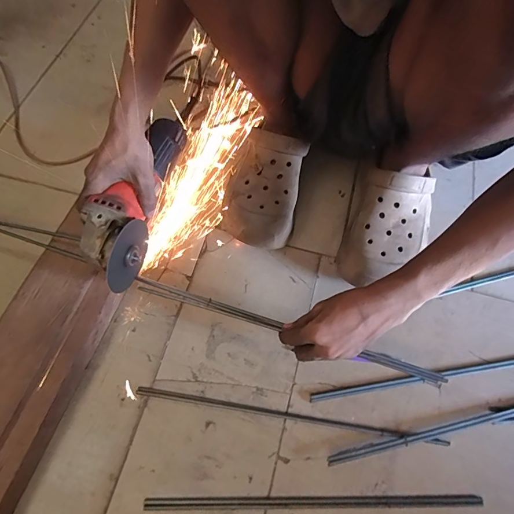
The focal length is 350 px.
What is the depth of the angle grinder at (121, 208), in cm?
47.3
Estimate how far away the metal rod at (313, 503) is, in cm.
41.0
